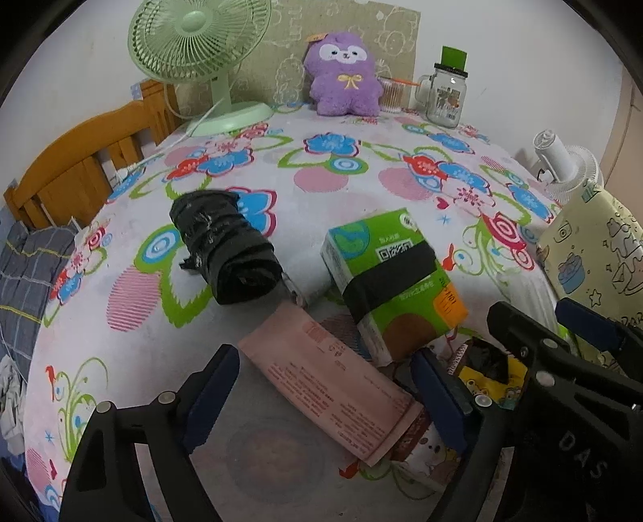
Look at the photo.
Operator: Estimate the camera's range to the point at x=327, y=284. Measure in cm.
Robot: 14.3 centimeters.
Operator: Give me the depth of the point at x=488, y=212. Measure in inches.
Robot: 8.4 inches.
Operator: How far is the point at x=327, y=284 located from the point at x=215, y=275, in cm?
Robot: 6.3 centimeters.
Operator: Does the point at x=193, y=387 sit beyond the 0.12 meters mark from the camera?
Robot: Nope.
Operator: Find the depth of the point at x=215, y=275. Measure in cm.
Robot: 12.3 centimeters.
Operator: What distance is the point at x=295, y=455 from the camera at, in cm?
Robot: 9.5 centimeters.
